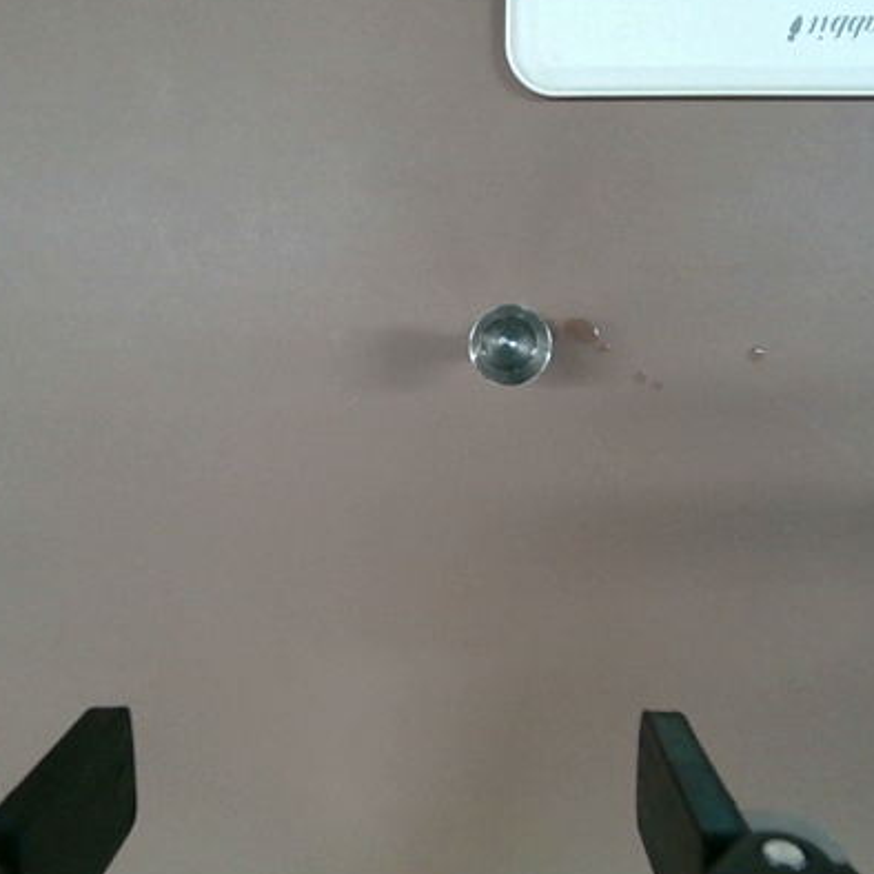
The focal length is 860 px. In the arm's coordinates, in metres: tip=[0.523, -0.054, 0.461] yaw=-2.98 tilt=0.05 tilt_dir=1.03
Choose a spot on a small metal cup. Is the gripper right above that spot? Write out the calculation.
Small metal cup: pixel (509, 344)
Going straight down, the gripper lands at: (447, 441)
Offset right in the picture ≈ 0.044 m
Offset up in the picture ≈ 0.070 m
Picture right, in the arm's axes = (cos(yaw), sin(yaw)) = (cos(-2.98), sin(-2.98)) = (-0.987, -0.161)
Picture up, in the arm's axes = (-sin(yaw), cos(yaw)) = (0.161, -0.987)
Move = offset right * picture right + offset up * picture up = 0.044 * (-0.987, -0.161) + 0.070 * (0.161, -0.987) = (-0.032, -0.076) m
Goal = tip + move = (0.523, -0.054) + (-0.032, -0.076) = (0.491, -0.130) m
Length of the move = sqrt((-0.032)^2 + (-0.076)^2) = 0.082 m
Lined up (within 0.02 m)? 0.082 >= 0.02, so no
